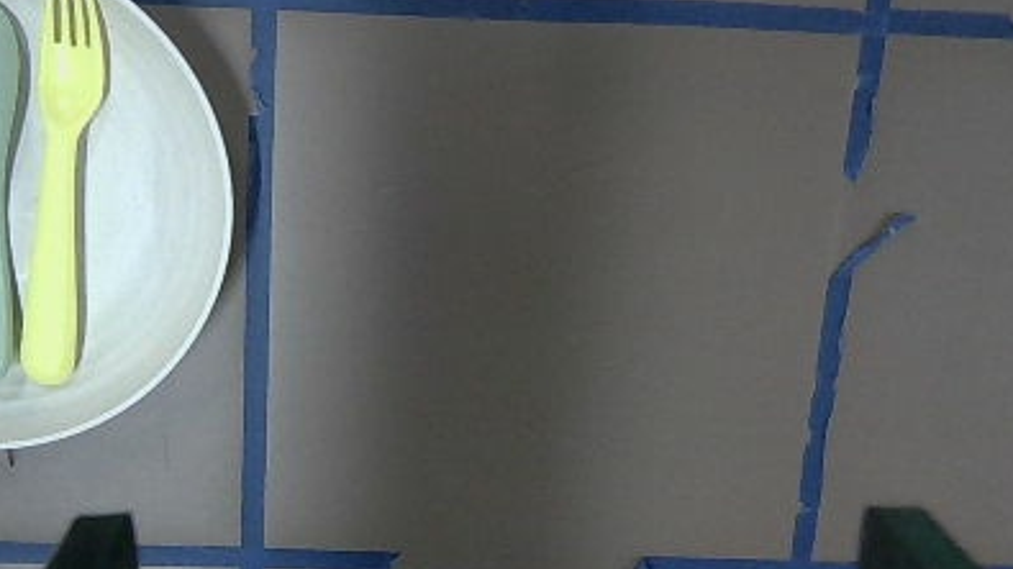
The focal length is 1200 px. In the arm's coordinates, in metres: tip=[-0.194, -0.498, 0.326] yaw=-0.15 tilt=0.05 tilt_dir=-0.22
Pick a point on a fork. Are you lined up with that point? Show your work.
Fork: at (70, 37)
Where the gripper would land: (415, 176)
Error right in the image ≈ -0.127 m
Error up in the image ≈ 0.058 m
Image right, in the arm's axes = (cos(yaw), sin(yaw)) = (cos(-0.15), sin(-0.15)) = (0.989, -0.149)
Image up, in the arm's axes = (-sin(yaw), cos(yaw)) = (0.149, 0.989)
Move = error right * image right + error up * image up = -0.127 * (0.989, -0.149) + 0.058 * (0.149, 0.989) = (-0.117, 0.076) m
Target = tip + move = (-0.194, -0.498) + (-0.117, 0.076) = (-0.311, -0.422) m
Length of the move = sqrt((-0.117)^2 + 0.076^2) = 0.140 m
Lined up (within 0.02 m)? 0.140 >= 0.02, so no
